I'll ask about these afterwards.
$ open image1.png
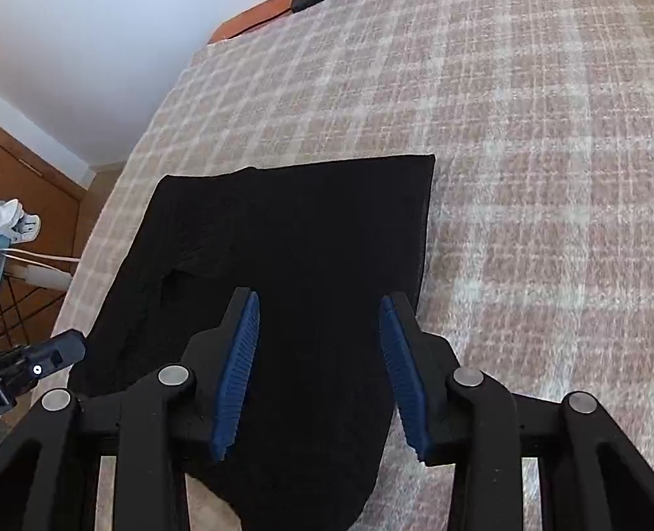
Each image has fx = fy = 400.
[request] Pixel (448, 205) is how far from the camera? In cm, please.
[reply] Close to 18.9 centimetres.
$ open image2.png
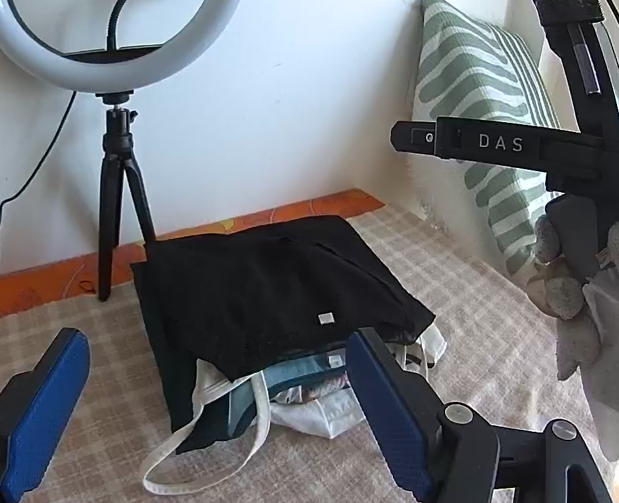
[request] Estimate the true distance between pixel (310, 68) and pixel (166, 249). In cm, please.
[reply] Best guess: 36.4 centimetres.
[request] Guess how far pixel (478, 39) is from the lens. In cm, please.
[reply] The depth is 68.2 centimetres.
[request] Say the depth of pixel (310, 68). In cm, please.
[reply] About 55.6 centimetres from the camera.
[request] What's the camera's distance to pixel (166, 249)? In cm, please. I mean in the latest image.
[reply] Approximately 35.1 centimetres.
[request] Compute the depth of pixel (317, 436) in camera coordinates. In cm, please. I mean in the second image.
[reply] Its depth is about 32.3 centimetres.
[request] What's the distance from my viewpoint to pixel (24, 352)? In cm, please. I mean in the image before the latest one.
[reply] Somewhere near 20.6 centimetres.
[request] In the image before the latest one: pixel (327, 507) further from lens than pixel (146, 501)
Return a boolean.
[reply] true
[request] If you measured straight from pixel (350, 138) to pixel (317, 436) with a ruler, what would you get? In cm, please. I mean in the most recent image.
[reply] Around 52.9 centimetres, point to point.
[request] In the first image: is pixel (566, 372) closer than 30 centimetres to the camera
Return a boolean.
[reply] true
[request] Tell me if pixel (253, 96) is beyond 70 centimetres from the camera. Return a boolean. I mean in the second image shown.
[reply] false
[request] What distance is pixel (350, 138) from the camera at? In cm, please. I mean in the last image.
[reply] About 70.5 centimetres.
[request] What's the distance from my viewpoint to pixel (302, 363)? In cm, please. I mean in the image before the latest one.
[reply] It's roughly 18.8 centimetres from the lens.
